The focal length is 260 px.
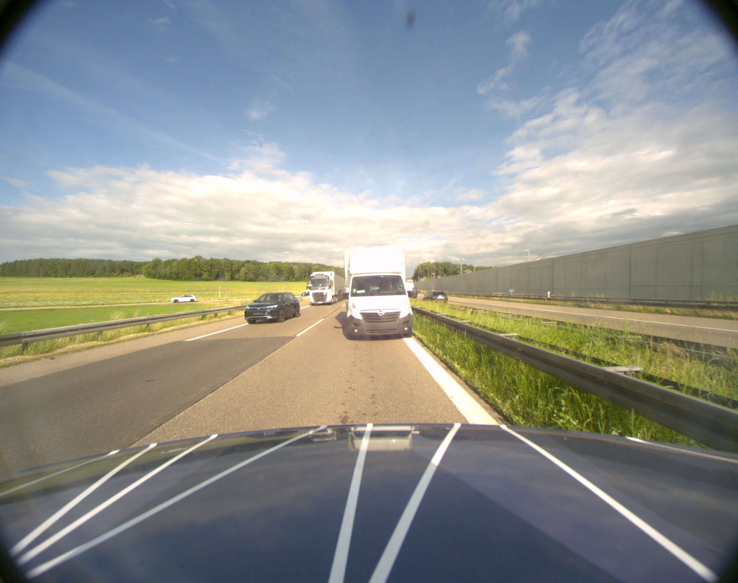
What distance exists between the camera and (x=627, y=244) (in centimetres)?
2464

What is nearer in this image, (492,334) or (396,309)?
(492,334)

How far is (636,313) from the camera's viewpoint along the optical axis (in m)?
17.2

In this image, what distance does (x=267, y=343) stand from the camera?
28.6ft

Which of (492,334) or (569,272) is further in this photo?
(569,272)

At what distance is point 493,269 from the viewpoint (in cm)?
5083

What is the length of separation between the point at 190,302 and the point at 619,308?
66859 mm

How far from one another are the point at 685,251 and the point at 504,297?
1694cm

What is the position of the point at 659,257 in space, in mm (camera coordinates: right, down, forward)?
(24563, -3143, 22026)

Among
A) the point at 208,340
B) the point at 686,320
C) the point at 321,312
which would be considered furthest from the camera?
the point at 321,312

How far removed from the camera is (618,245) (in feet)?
83.9

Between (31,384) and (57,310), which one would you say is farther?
(57,310)

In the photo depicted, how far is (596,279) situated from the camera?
28.1m

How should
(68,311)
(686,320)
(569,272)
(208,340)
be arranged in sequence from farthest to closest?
(68,311), (569,272), (686,320), (208,340)

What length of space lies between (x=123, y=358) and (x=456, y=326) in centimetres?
934

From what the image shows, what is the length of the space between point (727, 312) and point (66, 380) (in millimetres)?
26379

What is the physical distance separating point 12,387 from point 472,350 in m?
9.18

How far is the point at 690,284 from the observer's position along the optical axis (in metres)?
20.0

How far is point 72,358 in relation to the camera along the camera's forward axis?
7.67 m

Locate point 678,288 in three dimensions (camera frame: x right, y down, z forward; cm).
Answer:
(2464, -49, 2075)

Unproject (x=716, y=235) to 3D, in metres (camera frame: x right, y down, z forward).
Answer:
(24.63, -4.16, 18.44)

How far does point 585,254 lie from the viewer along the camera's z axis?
29.4m

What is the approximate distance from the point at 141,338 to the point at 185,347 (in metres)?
3.32
